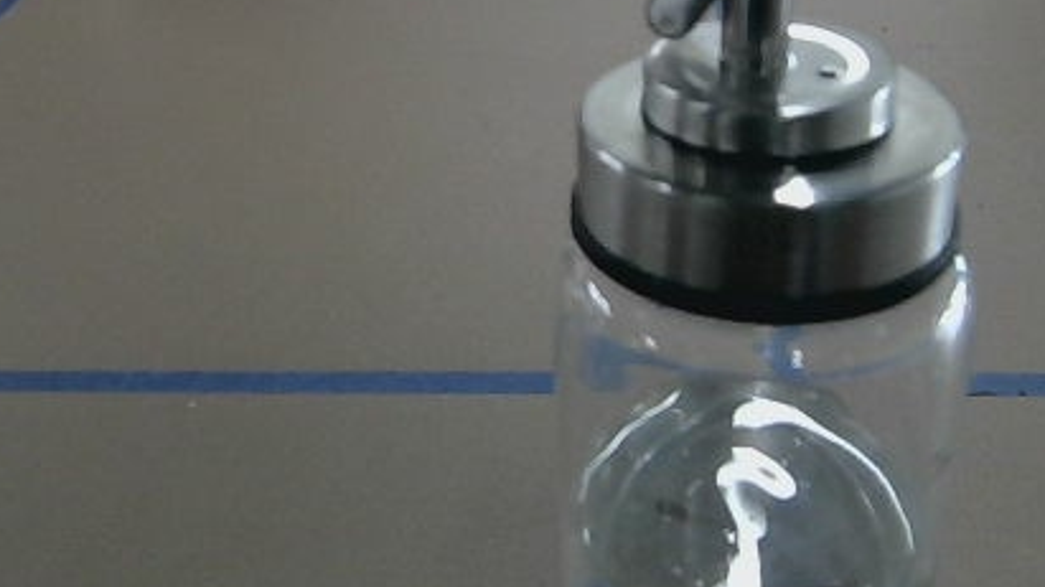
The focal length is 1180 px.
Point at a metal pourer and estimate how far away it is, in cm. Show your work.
Location: (769, 168)
Endpoints: (649, 5), (957, 117)
Size in the image = √((957 - 649)² + (117 - 5)²) = 328 px
Actual size ≈ 4.3 cm
Depth = focal length × actual size / size in the image = 1180 × 4.3 / 328 = 15.5 cm
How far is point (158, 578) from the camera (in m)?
0.302
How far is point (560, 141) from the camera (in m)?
0.496
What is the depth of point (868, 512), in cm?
16.0
